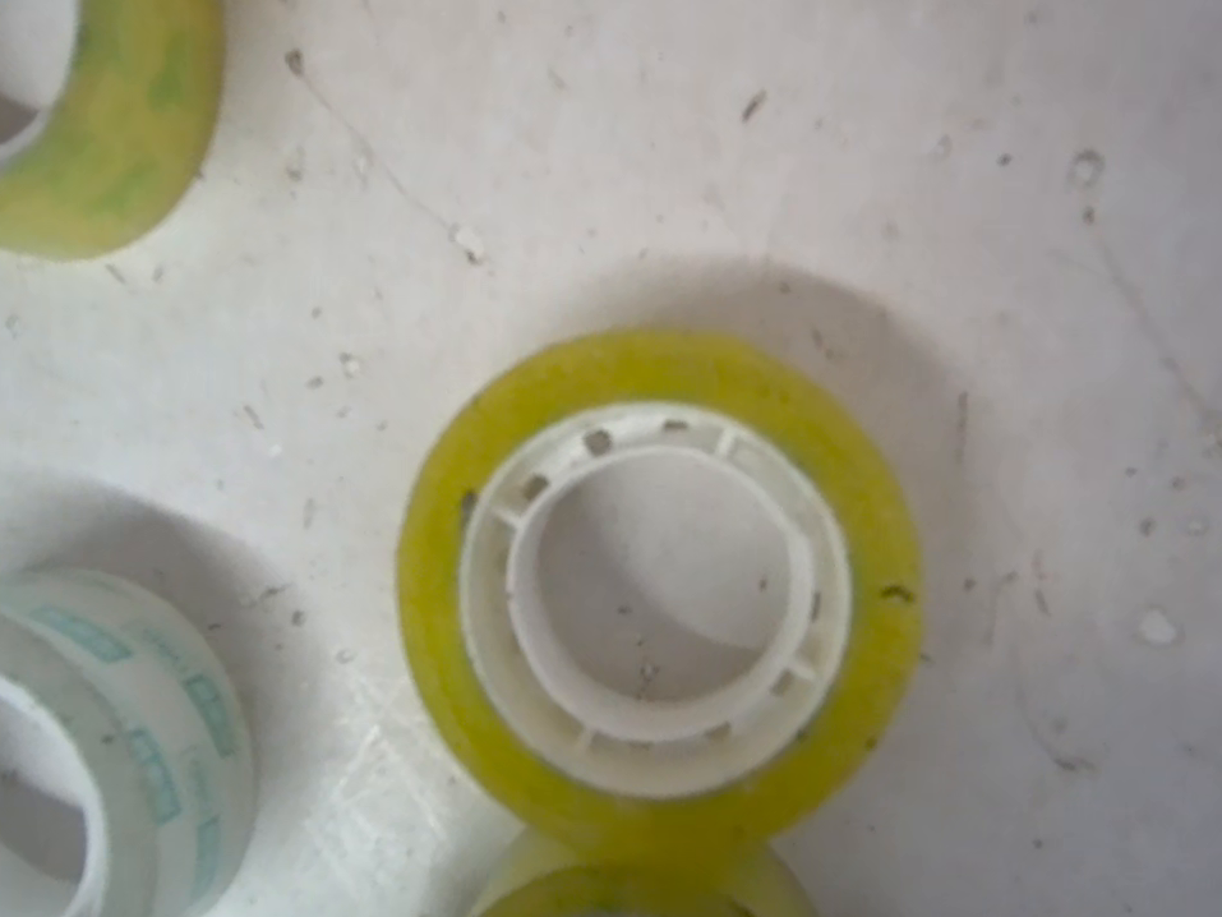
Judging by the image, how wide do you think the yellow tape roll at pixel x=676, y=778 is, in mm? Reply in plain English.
The breadth of the yellow tape roll at pixel x=676, y=778 is about 48 mm.

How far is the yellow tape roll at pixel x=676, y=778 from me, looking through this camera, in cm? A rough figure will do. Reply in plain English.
The yellow tape roll at pixel x=676, y=778 has a depth from the camera of 8 cm.

